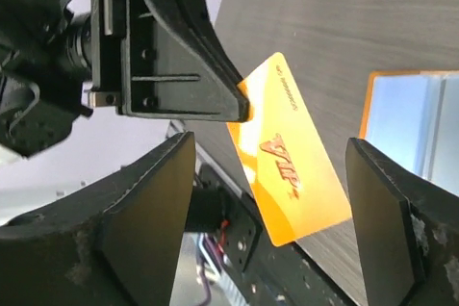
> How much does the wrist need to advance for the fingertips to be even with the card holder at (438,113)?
Still 11.6 centimeters.
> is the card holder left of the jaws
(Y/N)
N
